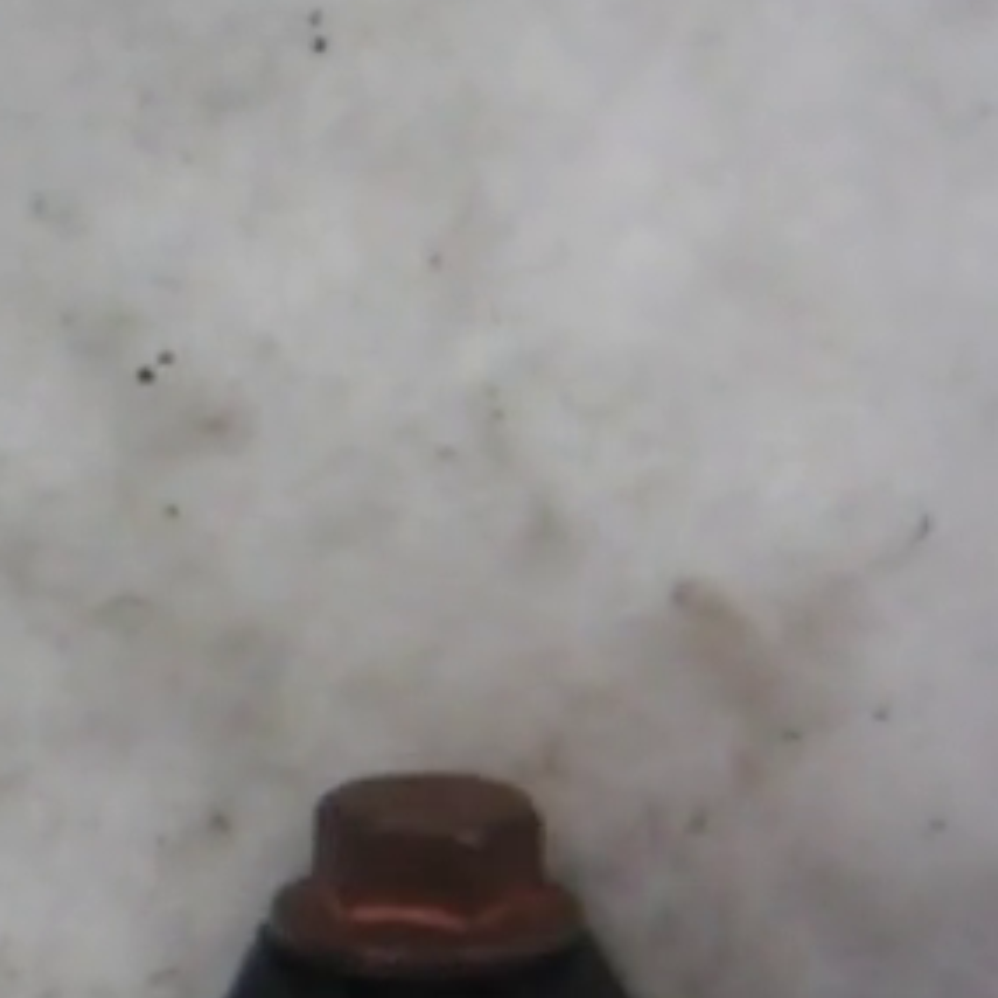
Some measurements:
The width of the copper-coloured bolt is 1.7 cm.
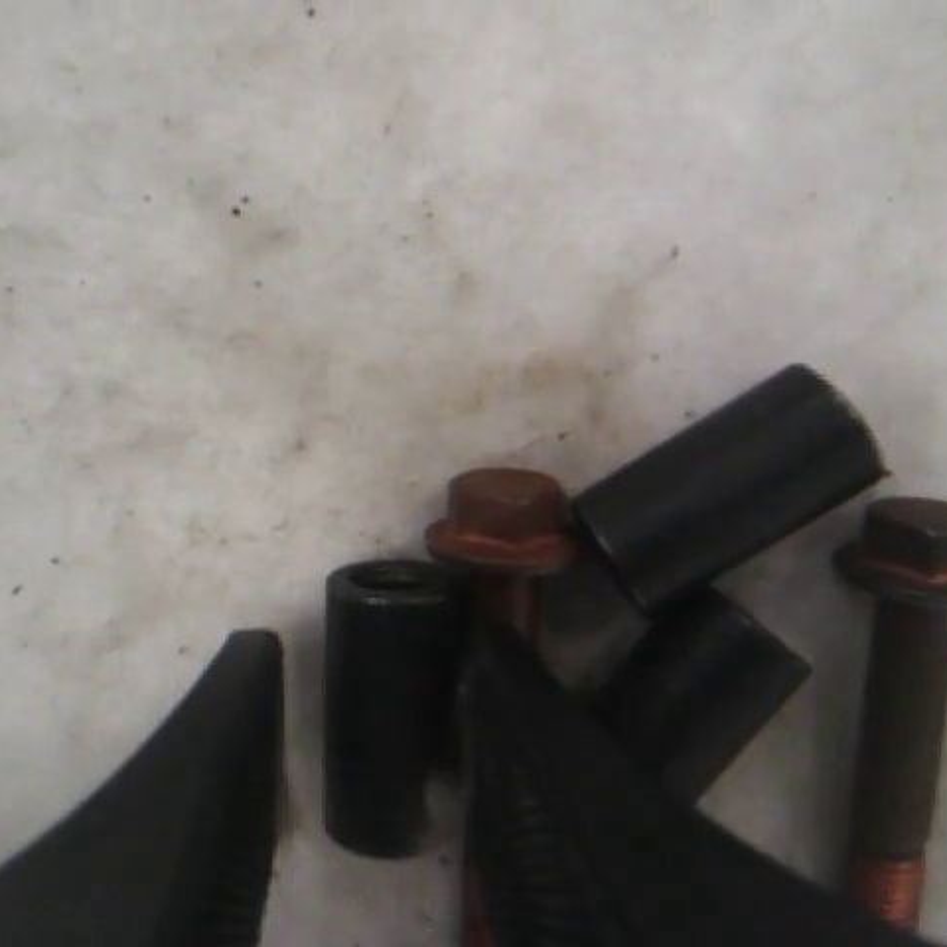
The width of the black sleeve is 1.6 cm.
